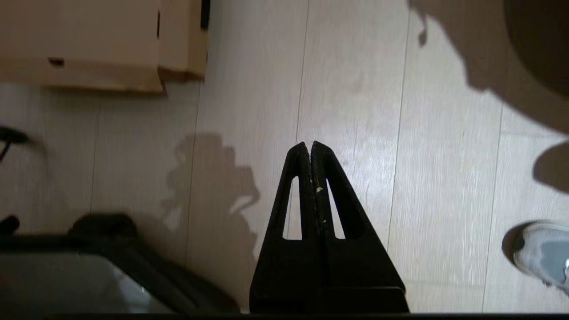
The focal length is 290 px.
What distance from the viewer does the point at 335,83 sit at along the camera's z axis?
56.9 cm

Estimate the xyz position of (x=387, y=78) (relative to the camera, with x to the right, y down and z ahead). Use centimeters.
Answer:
(20.2, -16.6, 56.6)

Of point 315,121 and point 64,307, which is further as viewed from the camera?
point 315,121

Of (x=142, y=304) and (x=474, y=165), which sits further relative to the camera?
(x=474, y=165)

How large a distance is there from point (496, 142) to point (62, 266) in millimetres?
745

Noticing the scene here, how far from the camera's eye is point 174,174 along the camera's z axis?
0.586m

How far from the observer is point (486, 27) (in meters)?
0.557

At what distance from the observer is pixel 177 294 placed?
37.1cm

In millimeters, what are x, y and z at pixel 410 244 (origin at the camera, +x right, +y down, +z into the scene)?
(254, 168, 579)

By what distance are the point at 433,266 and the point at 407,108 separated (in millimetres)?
324

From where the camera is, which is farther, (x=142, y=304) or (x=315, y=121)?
(x=315, y=121)

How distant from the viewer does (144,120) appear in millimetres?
583

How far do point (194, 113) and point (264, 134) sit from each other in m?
0.148

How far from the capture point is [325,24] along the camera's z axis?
1.852 feet

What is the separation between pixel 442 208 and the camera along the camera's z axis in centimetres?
57.5

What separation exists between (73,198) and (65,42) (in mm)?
317

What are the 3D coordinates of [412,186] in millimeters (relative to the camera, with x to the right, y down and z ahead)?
(255, 49, 574)

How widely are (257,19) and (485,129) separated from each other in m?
0.504

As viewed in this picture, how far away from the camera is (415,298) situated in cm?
58.3

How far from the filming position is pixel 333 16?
563mm

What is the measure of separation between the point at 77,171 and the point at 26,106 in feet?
0.558
